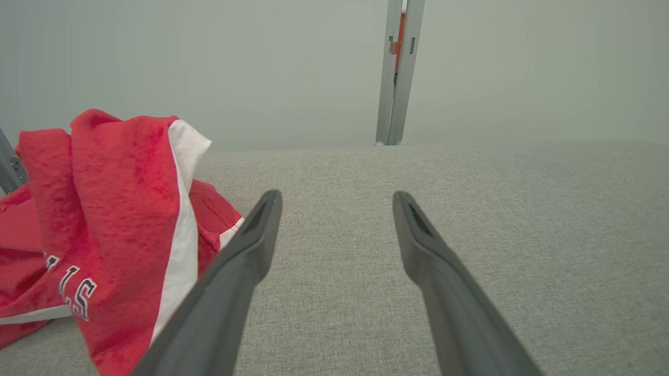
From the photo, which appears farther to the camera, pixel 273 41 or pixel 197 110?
pixel 197 110

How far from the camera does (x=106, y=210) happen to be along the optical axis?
0.152 metres

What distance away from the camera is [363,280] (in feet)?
0.726

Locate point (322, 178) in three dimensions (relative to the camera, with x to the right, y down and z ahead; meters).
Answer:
(-0.015, -0.012, 0.346)

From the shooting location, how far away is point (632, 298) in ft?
0.689

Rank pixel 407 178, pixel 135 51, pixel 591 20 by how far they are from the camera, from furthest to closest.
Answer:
1. pixel 591 20
2. pixel 135 51
3. pixel 407 178

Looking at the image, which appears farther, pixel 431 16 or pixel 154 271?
pixel 431 16

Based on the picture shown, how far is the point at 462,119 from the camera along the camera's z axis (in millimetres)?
742

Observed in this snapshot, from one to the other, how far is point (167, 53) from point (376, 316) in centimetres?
67.9

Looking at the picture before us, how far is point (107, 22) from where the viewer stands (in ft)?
1.774

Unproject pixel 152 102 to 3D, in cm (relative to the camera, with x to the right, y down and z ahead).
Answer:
(-43.4, -20.6, 63.9)

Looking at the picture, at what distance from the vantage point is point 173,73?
0.610 metres

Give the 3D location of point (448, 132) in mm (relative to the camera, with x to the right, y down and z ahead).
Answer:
(314, -153, 760)

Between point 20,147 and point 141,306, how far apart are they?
0.116 meters

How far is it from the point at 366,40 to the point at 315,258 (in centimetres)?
55.0

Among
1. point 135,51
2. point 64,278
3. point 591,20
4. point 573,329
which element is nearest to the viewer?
point 64,278

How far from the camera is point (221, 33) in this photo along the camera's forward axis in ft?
1.896

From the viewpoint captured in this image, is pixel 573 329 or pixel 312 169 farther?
pixel 312 169

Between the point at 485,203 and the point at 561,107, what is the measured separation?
26.70 inches

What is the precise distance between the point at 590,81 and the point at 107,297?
1042mm

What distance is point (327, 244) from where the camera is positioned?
0.826 ft

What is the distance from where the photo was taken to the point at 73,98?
2.012 feet

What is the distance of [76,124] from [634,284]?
0.431 m
